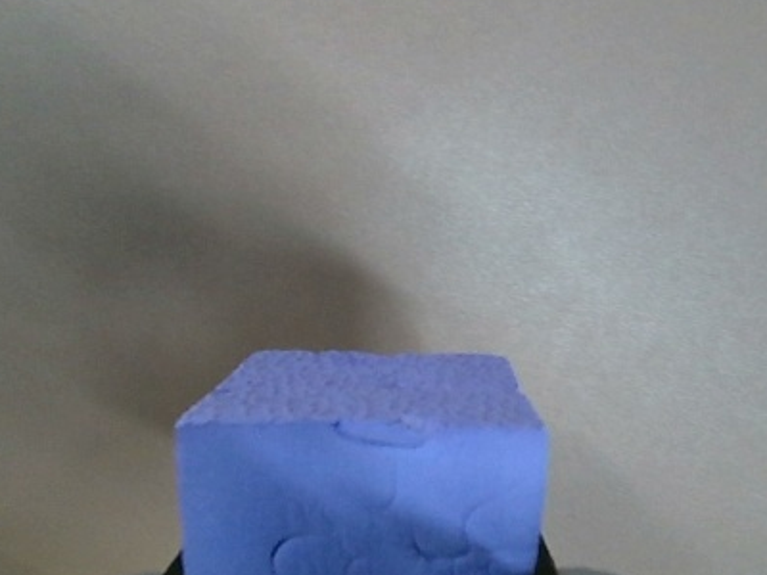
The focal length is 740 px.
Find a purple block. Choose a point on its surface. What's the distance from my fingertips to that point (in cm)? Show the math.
Where the fingertips would meet: pixel (371, 524), depth ~ 16.4 cm
Purple block: pixel (363, 489), depth ~ 11.1 cm
Forward = object depth - fingertip depth = 11.1 - 16.4 = -5.3 cm
Right of the fingertips ~ 0.2 cm
Down from the fingertips ~ -2.5 cm
Total distance = sqrt(forward**2 + right**2 + down**2) = sqrt((-5.3)**2 + 0.2**2 + (-2.5)**2) = 5.9 cm
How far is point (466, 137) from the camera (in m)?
0.236
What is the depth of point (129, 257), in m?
0.234
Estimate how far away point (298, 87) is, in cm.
23.2
